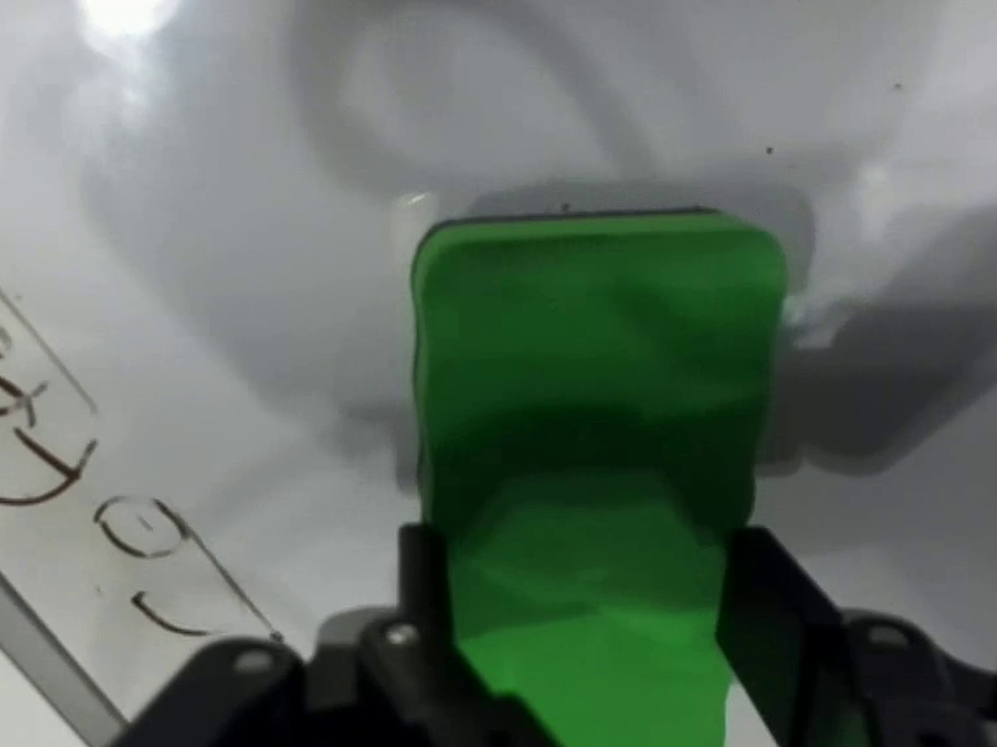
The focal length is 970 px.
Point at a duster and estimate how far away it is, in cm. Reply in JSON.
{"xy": [602, 302], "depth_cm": 14.4}
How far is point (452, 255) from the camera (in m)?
0.142
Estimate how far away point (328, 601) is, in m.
0.213
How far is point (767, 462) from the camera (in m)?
0.184
